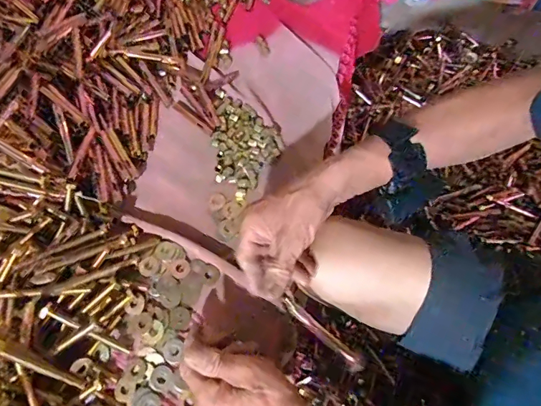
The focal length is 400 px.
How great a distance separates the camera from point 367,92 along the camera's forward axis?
100.3 centimetres

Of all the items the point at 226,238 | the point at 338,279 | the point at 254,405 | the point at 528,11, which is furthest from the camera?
the point at 528,11

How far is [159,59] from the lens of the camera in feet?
1.998

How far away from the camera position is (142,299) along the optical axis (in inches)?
18.98

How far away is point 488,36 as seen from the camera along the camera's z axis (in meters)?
1.141

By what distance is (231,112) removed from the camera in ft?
1.927

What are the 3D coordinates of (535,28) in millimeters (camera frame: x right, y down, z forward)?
(657, -441, 1015)

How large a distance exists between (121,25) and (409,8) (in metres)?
0.847

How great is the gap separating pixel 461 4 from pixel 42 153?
1.043m

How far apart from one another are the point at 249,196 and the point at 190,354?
21.5cm

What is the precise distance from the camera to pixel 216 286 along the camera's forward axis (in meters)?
0.502

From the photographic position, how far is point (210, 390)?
1.307 feet

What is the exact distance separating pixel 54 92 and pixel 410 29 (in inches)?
41.74

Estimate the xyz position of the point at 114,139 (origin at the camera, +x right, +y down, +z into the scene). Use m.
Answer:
(-0.222, -0.090, 0.543)

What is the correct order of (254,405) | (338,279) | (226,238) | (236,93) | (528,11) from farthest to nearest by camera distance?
(528,11) → (236,93) → (226,238) → (338,279) → (254,405)

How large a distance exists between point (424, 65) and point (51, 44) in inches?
35.72

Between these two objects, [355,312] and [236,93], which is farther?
[236,93]

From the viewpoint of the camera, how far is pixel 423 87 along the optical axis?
1070mm

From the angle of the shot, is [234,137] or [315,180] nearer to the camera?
[315,180]

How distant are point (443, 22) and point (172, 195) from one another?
1.001 meters

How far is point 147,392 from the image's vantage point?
44.9cm

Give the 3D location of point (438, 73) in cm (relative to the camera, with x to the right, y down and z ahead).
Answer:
(44.2, -34.8, 107.0)

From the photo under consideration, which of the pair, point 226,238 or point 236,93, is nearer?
point 226,238
